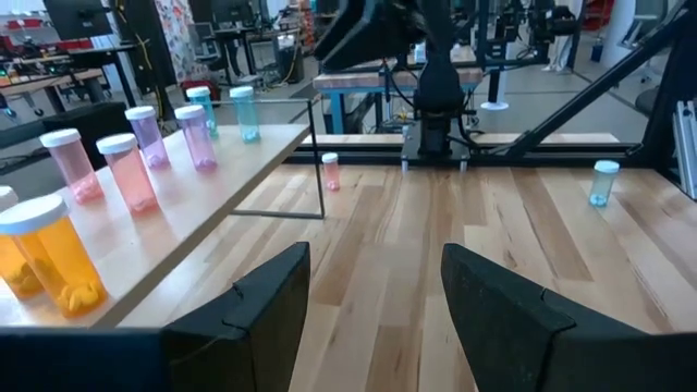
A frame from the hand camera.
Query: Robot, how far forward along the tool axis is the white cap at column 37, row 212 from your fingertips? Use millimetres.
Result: About 61 millimetres along the axis.
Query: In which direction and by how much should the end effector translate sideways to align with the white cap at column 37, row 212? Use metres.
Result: I'd say 0.164 metres left.
